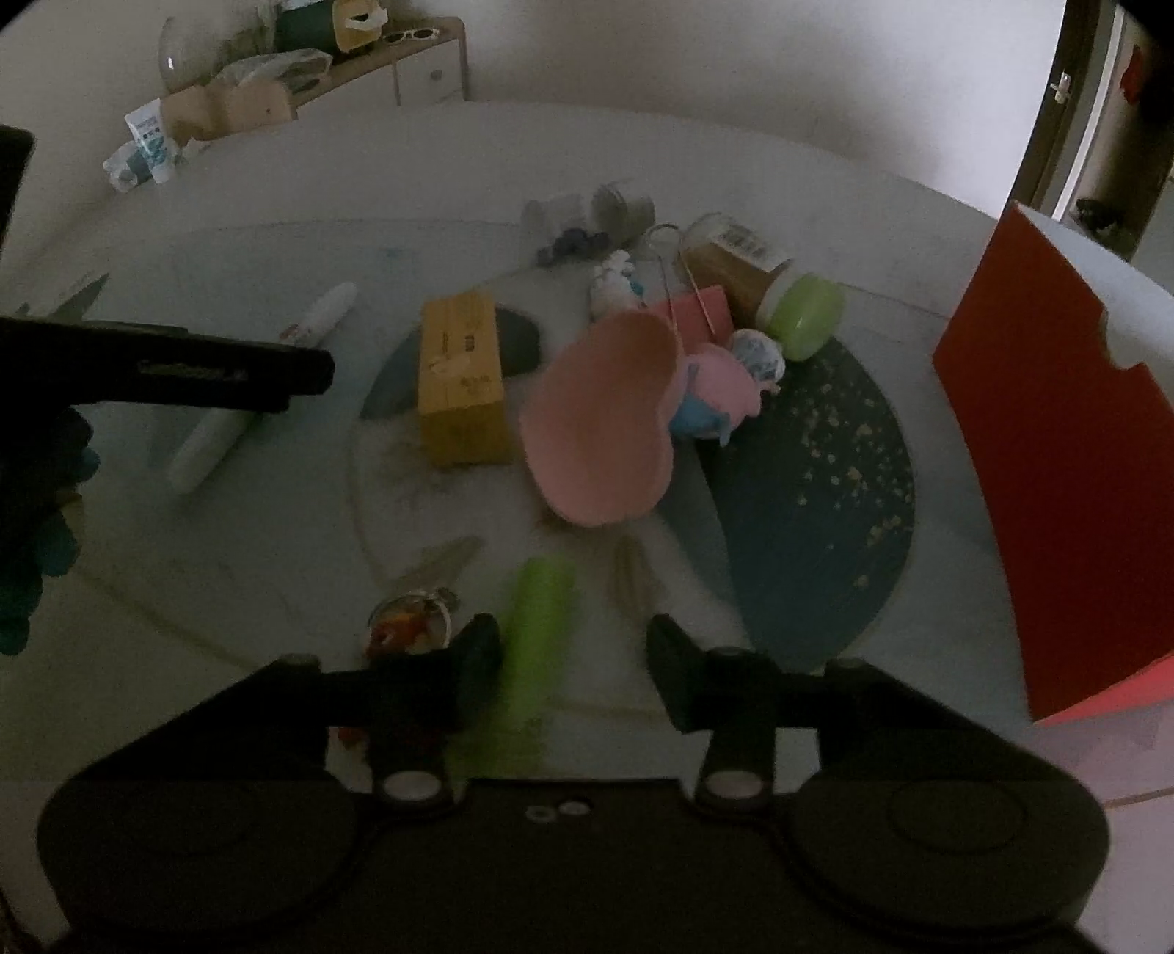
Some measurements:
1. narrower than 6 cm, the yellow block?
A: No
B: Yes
B
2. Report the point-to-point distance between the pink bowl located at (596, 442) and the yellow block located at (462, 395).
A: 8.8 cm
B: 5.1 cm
B
